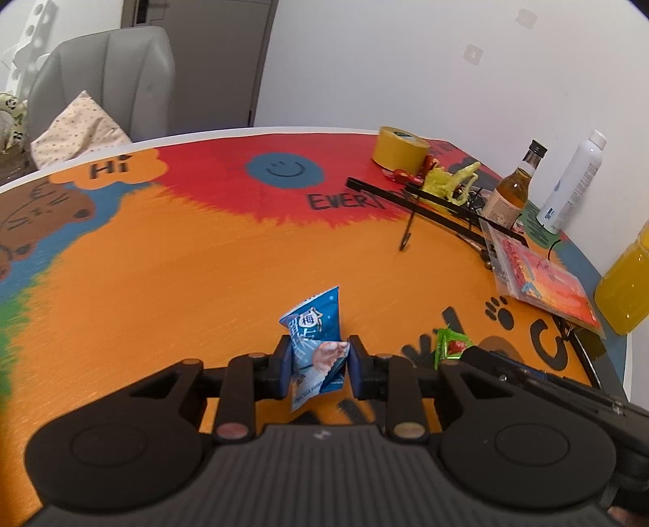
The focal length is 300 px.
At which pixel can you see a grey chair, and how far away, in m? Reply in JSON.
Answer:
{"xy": [106, 81], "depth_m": 0.577}

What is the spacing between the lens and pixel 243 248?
245 mm

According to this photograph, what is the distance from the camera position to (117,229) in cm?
22.4

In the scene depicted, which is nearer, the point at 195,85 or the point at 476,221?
the point at 476,221

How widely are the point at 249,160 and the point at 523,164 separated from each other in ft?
1.202

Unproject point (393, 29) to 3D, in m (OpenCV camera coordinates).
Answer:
(0.242, -0.812, 0.750)

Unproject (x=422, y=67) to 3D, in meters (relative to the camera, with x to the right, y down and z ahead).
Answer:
(0.306, -0.623, 0.729)

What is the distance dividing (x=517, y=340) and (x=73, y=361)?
369 millimetres

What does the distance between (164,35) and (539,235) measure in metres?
1.054

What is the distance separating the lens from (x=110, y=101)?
0.619 metres

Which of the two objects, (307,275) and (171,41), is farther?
(171,41)

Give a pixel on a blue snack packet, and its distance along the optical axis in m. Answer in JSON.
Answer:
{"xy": [319, 345], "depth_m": 0.141}

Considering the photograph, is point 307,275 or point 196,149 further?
point 196,149

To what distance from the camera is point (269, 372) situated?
105mm

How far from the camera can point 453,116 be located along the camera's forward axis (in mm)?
708

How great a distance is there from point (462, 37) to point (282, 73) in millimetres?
1093

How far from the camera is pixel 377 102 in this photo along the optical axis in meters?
0.921

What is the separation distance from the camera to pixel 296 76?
1279 millimetres

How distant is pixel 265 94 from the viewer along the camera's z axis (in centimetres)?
158.1

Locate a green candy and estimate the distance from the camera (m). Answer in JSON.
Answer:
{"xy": [450, 345], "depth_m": 0.201}
